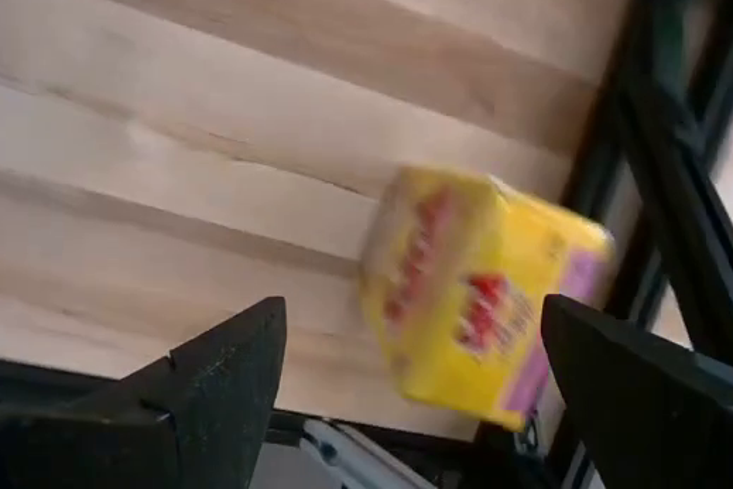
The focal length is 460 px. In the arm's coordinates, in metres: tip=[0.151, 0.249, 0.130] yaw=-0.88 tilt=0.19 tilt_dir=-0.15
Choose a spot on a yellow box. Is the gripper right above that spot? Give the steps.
Yellow box: pixel (475, 248)
Going straight down, the gripper lands at: (359, 209)
Offset right in the image ~ 0.022 m
Offset up in the image ~ 0.009 m (as if seen from straight overhead; perspective puts the point's pixel below the landing spot)
Image right, in the arm's axes = (cos(yaw), sin(yaw)) = (cos(-0.88), sin(-0.88)) = (0.637, -0.771)
Image up, in the arm's axes = (-sin(yaw), cos(yaw)) = (0.771, 0.637)
Move = offset right * image right + offset up * image up = 0.022 * (0.637, -0.771) + 0.009 * (0.771, 0.637) = (0.021, -0.011) m
Target = tip + move = (0.151, 0.249) + (0.021, -0.011) = (0.172, 0.238) m
Distance to move = sqrt(0.021**2 + (-0.011)**2) = 0.024 m
Lined up (within 0.02 m)? 0.024 >= 0.02, so no
